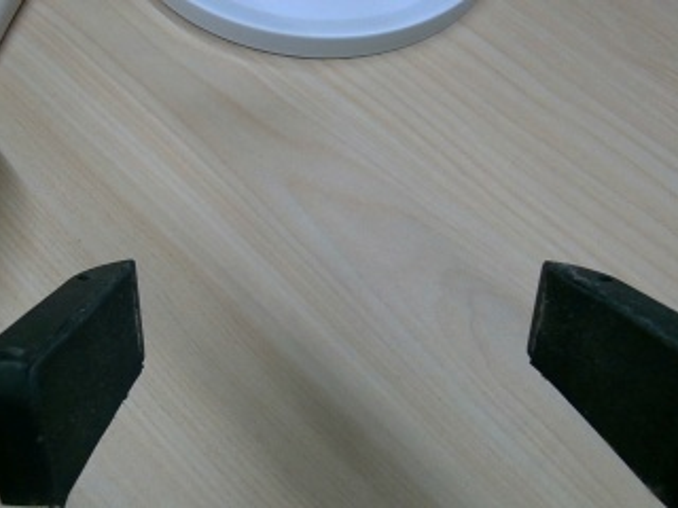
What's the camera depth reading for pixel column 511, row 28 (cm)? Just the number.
24.0

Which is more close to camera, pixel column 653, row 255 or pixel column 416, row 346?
pixel column 416, row 346

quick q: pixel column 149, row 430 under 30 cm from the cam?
Yes.

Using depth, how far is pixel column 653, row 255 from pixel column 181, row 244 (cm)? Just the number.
20.0

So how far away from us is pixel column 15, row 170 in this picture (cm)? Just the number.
17.9

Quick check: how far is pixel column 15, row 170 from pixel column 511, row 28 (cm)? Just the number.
24.3

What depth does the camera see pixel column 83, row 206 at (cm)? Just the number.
17.8

